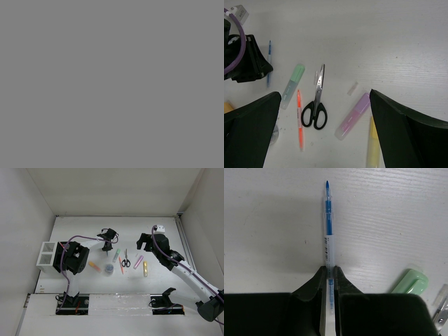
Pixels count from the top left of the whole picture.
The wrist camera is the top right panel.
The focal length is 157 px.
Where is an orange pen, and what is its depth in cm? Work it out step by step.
Position in the image: (299, 118)
Edges: (297, 89), (301, 150)
Size in the image = √((301 − 297)² + (150 − 89)²) = 61 px
True size ≈ 14.4 cm
Distance from the camera = focal length × true size / size in the image = 157 × 14.4 / 61 = 37.1 cm
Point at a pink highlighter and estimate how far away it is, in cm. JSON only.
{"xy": [355, 114], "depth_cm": 34.1}
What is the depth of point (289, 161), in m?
0.368
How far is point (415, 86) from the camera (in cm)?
33.2
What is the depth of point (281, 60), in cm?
43.1
